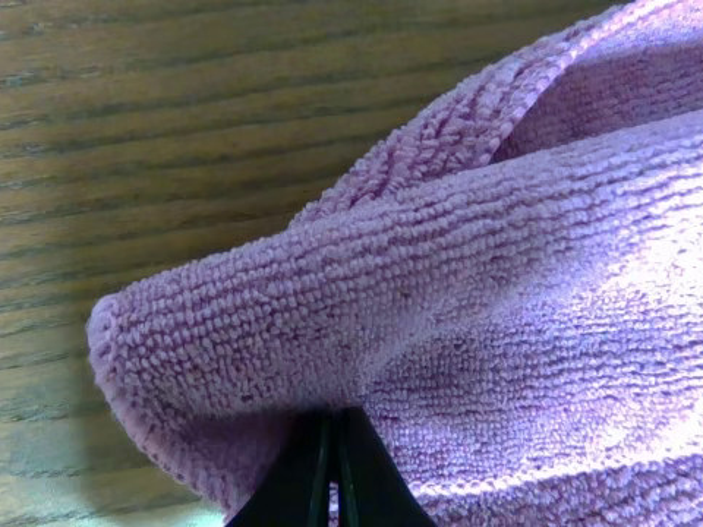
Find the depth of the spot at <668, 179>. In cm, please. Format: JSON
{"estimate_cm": 8}
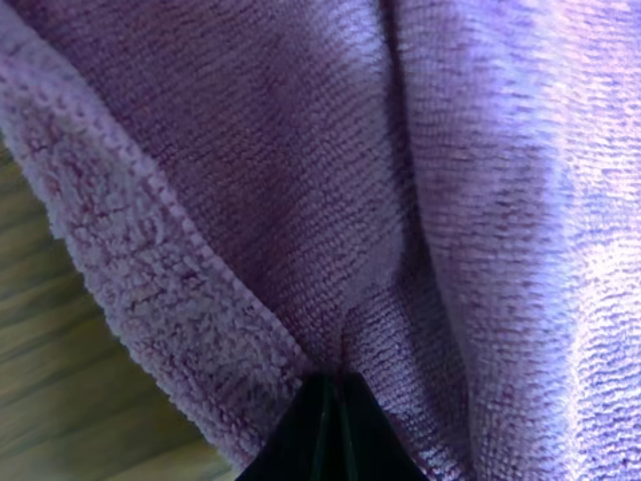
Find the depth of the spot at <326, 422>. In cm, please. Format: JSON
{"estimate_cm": 7}
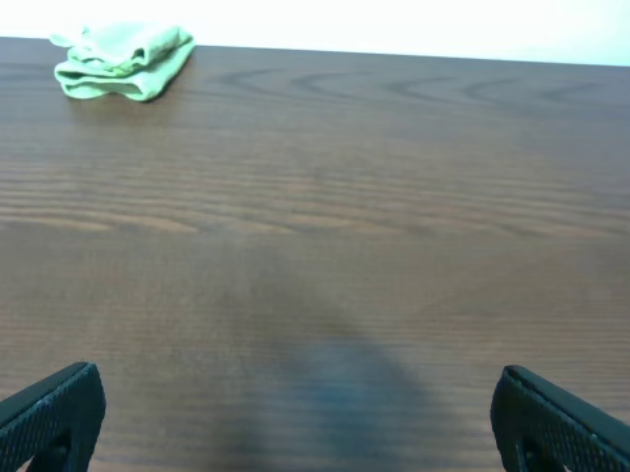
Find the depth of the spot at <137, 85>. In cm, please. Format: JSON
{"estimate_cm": 42}
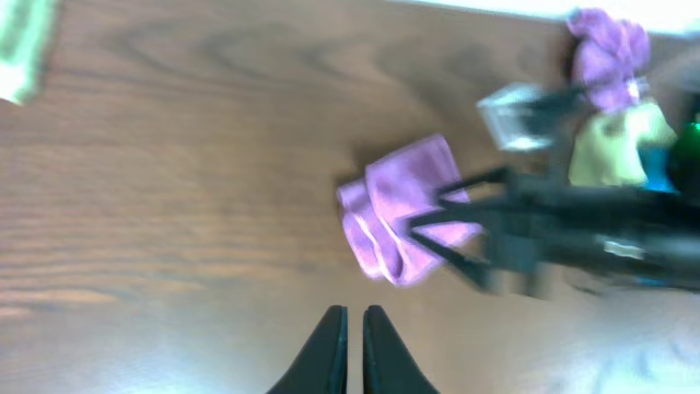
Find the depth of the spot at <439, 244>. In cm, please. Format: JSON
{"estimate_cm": 27}
